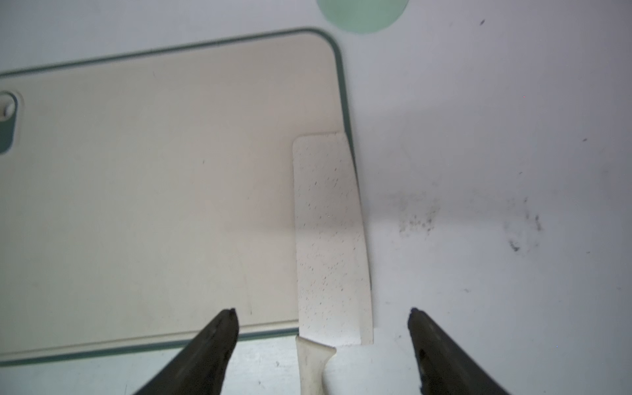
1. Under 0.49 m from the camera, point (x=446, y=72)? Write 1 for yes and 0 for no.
1
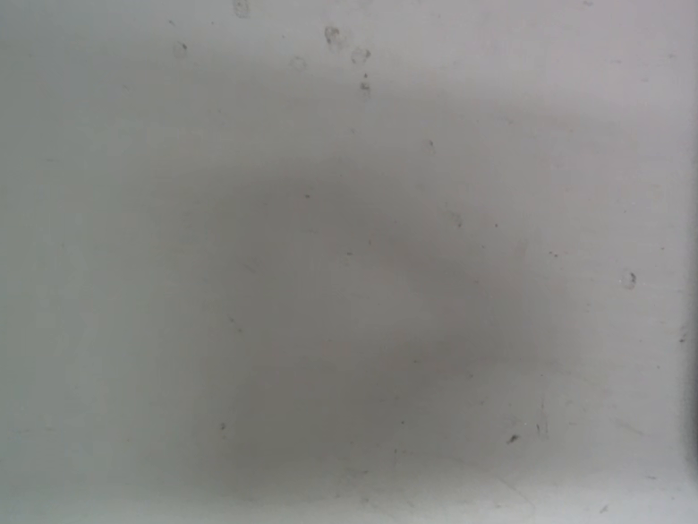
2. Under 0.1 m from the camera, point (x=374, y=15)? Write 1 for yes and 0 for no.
0
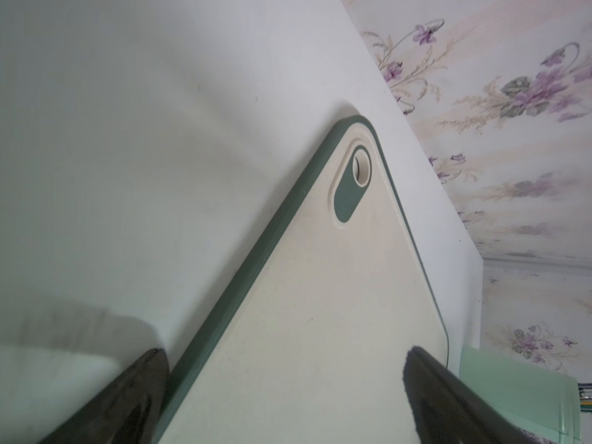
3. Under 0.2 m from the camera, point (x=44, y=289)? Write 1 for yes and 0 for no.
1
